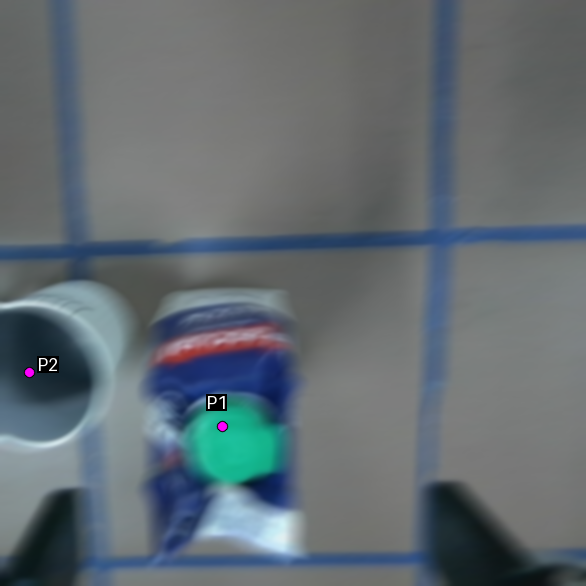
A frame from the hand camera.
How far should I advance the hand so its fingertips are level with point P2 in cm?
23 cm
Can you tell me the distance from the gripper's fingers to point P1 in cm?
7 cm
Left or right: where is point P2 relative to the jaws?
Left
